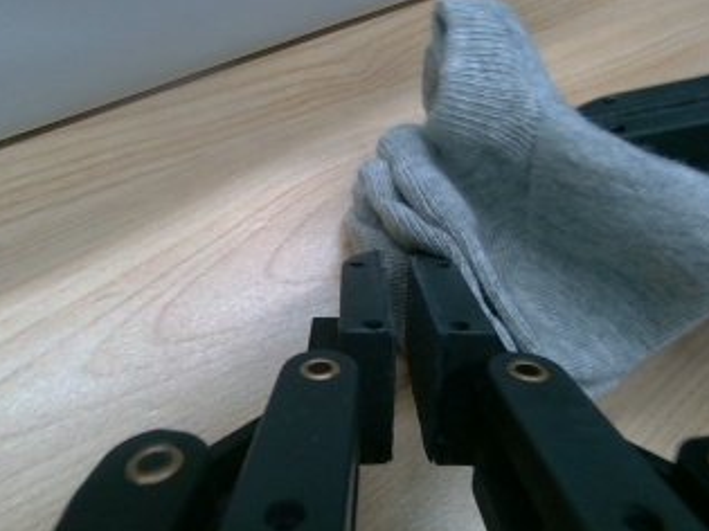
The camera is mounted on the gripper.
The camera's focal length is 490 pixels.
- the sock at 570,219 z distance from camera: 9 centimeters.
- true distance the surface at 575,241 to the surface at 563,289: 1 centimeter.
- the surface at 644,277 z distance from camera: 8 centimeters.
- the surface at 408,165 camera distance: 10 centimeters.
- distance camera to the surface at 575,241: 9 centimeters.
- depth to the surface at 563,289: 9 centimeters.
